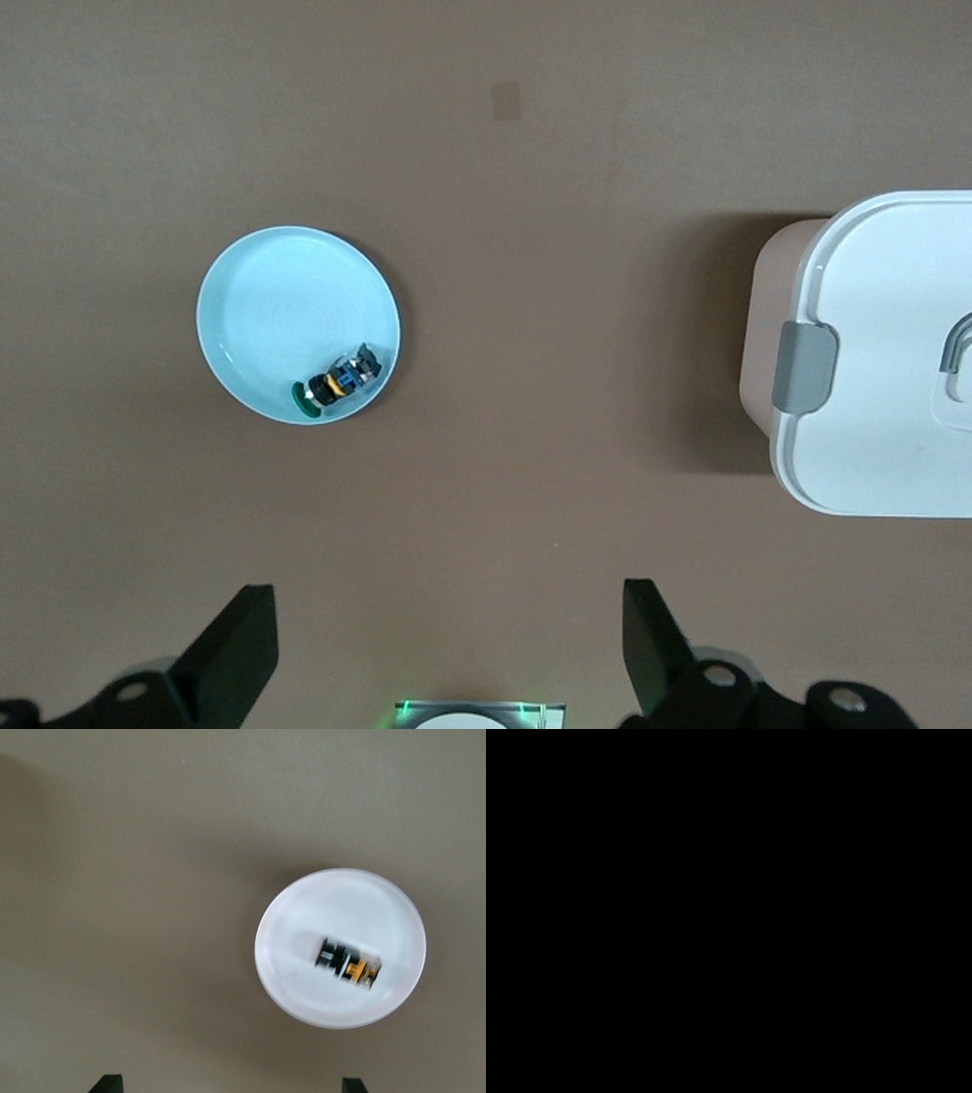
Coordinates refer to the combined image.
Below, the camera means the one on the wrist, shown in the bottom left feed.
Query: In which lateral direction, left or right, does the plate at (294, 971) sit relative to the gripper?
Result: right
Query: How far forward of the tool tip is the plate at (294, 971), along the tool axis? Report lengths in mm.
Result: 277 mm
